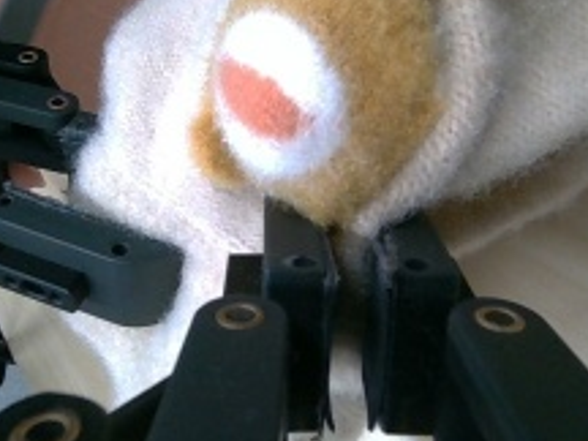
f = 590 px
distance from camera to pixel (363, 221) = 9 cm
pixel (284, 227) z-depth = 9 cm
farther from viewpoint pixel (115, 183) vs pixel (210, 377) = pixel (115, 183)
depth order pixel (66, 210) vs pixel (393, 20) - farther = pixel (66, 210)
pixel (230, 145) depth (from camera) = 10 cm
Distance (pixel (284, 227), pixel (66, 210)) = 6 cm
